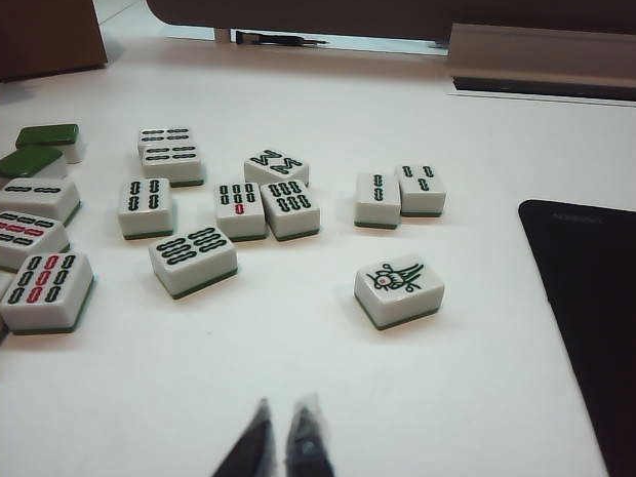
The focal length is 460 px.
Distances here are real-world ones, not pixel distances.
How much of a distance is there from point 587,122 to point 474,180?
20.9cm

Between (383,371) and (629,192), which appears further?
(629,192)

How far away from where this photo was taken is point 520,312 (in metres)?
0.284

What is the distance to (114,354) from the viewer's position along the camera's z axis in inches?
9.98

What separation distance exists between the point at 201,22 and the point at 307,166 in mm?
430

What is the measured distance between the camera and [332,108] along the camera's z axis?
53.1cm

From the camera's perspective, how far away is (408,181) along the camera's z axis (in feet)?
1.191

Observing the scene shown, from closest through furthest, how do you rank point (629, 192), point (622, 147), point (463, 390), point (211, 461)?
point (211, 461)
point (463, 390)
point (629, 192)
point (622, 147)

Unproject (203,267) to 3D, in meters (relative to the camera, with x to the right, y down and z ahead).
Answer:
(-0.070, 0.018, 0.285)

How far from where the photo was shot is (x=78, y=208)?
1.189ft

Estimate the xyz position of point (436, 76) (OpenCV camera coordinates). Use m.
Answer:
(0.159, -0.218, 0.625)

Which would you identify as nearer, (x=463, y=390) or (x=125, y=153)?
(x=463, y=390)

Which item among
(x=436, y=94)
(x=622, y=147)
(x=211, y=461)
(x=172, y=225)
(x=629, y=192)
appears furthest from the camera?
(x=436, y=94)

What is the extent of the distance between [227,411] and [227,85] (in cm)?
44.6

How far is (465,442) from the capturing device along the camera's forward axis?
0.217m

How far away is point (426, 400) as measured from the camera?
0.768ft

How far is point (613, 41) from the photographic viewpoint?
2.016ft

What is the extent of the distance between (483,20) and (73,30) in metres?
0.530

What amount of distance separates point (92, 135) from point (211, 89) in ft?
0.525

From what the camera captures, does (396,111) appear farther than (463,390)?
Yes

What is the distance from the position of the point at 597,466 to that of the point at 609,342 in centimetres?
8.1

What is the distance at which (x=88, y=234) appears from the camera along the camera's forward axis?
33.5 centimetres

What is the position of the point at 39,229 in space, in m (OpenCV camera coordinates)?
(-0.178, -0.006, 0.303)
